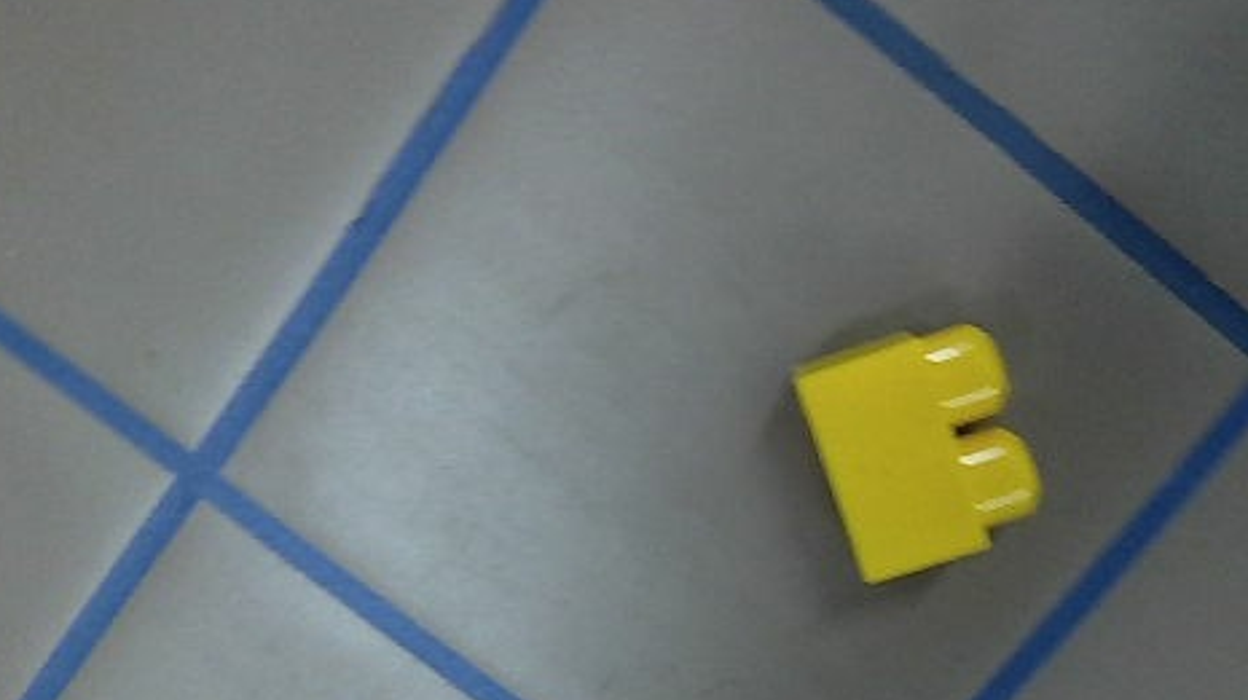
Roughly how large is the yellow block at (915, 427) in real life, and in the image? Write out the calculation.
Actual size ≈ 6.4 cm
Endpoints: (887, 339), (957, 556)
Apparent size = √((957 − 887)² + (556 − 339)²) = 228 px
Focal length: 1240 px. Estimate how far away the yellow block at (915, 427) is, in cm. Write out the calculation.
Depth = focal length × actual size / apparent size = 1240 × 6.4 / 228 = 34.8 cm
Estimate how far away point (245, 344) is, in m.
0.38
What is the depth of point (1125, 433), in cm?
36.9
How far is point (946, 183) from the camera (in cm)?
35.8
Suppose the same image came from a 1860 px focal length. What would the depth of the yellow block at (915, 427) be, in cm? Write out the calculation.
Depth = focal length × actual size / apparent size = 1860 × 6.4 / 228 = 52.2 cm
